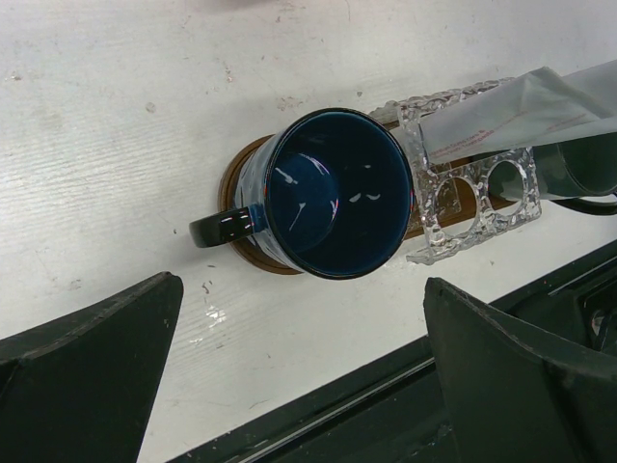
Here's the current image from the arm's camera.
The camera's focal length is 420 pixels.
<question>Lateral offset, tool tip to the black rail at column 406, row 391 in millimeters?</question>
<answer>right 87</answer>
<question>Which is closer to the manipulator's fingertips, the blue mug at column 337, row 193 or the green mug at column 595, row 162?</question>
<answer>blue mug</answer>
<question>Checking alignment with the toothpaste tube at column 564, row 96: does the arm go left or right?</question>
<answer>right</answer>
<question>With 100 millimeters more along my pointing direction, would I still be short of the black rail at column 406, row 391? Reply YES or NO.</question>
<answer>NO</answer>
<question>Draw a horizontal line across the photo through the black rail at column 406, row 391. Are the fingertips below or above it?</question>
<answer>above</answer>
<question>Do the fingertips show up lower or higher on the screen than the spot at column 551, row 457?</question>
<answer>higher</answer>
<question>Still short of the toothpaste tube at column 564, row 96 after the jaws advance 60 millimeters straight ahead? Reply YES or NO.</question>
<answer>YES</answer>
